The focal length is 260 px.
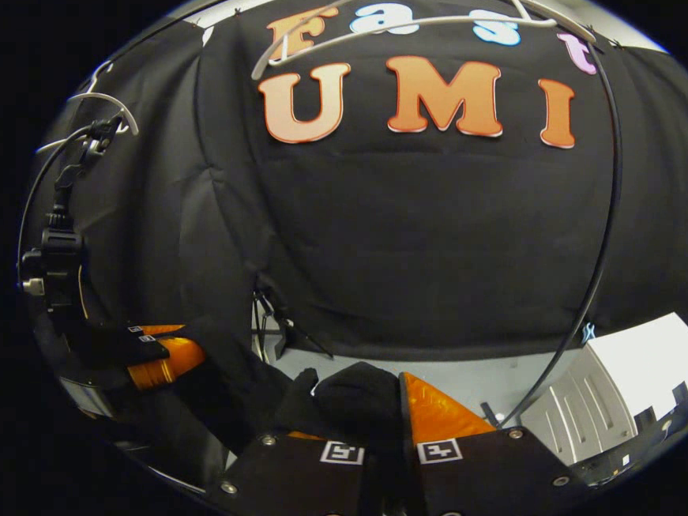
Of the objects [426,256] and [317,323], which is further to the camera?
[317,323]

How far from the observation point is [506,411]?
0.743m

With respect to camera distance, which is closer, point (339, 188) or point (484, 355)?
point (339, 188)

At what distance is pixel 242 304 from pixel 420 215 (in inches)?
32.67

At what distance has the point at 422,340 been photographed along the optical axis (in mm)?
1074

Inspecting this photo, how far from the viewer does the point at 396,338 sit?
110.2 centimetres

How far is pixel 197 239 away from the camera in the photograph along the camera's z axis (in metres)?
0.891

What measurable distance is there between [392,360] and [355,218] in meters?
0.830

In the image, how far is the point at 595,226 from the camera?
617 mm

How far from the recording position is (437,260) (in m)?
0.870

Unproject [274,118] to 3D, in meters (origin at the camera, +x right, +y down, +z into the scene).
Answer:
(-0.263, -0.541, 0.731)

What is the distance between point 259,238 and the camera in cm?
94.5

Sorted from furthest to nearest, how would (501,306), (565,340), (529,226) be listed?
(501,306), (529,226), (565,340)

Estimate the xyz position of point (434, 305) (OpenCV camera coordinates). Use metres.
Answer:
(0.362, 0.222, 0.965)

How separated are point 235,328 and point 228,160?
0.810m

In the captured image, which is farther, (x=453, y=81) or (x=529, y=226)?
(x=529, y=226)

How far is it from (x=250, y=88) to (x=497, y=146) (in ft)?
2.933

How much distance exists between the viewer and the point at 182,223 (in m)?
0.848

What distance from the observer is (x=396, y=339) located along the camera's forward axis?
1.102 meters

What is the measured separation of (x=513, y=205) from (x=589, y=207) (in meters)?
0.369

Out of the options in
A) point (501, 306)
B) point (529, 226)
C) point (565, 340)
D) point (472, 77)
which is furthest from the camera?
point (501, 306)

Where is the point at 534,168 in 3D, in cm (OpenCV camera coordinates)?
(62.5, -34.8, 62.1)

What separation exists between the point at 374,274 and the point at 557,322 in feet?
3.063
